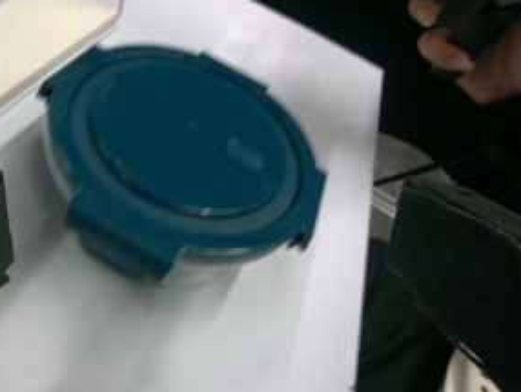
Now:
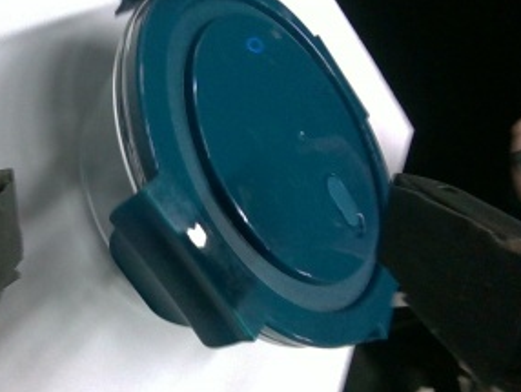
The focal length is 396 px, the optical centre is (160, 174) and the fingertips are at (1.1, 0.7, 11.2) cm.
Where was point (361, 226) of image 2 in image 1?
[267, 168]
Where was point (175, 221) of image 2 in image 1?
[96, 211]
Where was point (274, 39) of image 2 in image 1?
[158, 71]
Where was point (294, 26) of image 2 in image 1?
[175, 57]
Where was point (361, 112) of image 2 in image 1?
[257, 86]
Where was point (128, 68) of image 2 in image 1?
[51, 135]
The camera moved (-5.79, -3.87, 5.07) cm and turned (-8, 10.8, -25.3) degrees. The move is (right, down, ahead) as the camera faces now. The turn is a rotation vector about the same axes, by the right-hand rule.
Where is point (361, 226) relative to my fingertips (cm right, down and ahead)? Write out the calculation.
Same point in image 1: (267, 168)
Lens distortion: small
With the camera's turn undone = (267, 168) rotated by (8, -10.8, 25.3) degrees = (197, 144)
Disparity in x = 197 - 361 = -164 px
Pixels from centre = 197 - 160 = 37 px
Depth = (focal length · move right - pixels from centre · move ahead) / disparity = (396 · (-5.79) - 37 · 5.07) / (-164) = (-2292.84 - 187.59) / (-164) = -2480.43 / (-164) = 15.1 cm
Right of the camera = (x - centre x) · depth / focal length = (361 - 160) · 15.1 / 396 = 7.7 cm
Down from the camera = (y - centre y) · depth / focal length = (226 - 174) · 15.1 / 396 = 2.0 cm
Offset = (right, down, depth) - fingertips = (7.7, 2.0, 15.1) - (1.1, 0.7, 11.2) = (6.6, 1.3, 3.9) cm
Would closing now pinch that exact spot? no
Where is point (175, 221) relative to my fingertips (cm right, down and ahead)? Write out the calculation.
Same point in image 1: (96, 211)
Lens distortion: small
With the camera's turn undone = (96, 211) rotated by (8, -10.8, 25.3) degrees = (20, 108)
Disparity in x = 20 - 175 = -155 px
Pixels from centre = 20 - 160 = -140 px
Depth = (focal length · move right - pixels from centre · move ahead) / disparity = (396 · (-5.79) - (-140) · 5.07) / (-155) = (-2292.84 - (-709.8)) / (-155) = -1583.04 / (-155) = 10.2 cm
Right of the camera = (x - centre x) · depth / focal length = (175 - 160) · 10.2 / 396 = 0.4 cm
Down from the camera = (y - centre y) · depth / focal length = (221 - 174) · 10.2 / 396 = 1.2 cm
Offset = (right, down, depth) - fingertips = (0.4, 1.2, 10.2) - (1.1, 0.7, 11.2) = (-0.7, 0.5, -1.0) cm
Would closing now pinch that exact spot? yes
